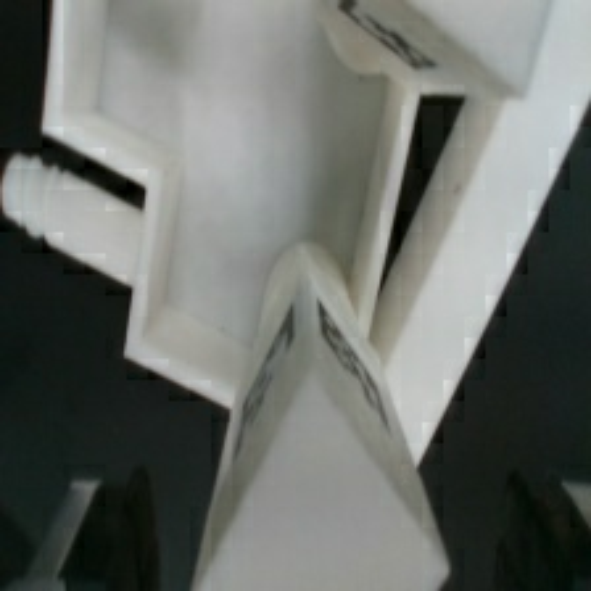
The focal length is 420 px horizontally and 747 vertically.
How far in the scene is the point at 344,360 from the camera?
0.09 m

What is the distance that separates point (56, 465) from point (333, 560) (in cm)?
14.2

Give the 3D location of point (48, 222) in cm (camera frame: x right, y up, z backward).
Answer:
(-8.0, 1.2, -13.4)

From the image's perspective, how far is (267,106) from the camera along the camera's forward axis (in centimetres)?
14.5

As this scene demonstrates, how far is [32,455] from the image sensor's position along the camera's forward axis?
165 mm

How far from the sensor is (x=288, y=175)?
14.9cm

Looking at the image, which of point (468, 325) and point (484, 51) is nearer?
point (484, 51)

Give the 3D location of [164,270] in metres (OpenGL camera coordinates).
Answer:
(-0.047, 0.004, -0.144)

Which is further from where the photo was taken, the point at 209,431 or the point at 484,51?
the point at 209,431

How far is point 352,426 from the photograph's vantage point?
6.6 cm

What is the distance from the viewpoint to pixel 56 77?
4.73 inches

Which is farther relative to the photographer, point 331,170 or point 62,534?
point 331,170

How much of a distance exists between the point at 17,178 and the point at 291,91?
0.09 m

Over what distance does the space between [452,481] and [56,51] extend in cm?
16.3

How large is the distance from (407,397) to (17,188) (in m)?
0.13

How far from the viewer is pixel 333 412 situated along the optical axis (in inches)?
2.56

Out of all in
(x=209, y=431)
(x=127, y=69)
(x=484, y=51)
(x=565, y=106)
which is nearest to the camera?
(x=484, y=51)

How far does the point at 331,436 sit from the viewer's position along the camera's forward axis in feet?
0.21

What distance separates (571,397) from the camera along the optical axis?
16.6 cm

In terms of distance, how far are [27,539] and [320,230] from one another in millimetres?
139

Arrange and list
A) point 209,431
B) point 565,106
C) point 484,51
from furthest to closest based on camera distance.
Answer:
point 209,431, point 565,106, point 484,51

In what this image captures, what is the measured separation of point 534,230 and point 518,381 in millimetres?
34

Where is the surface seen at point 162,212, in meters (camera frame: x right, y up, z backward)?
(-0.043, 0.014, -0.131)
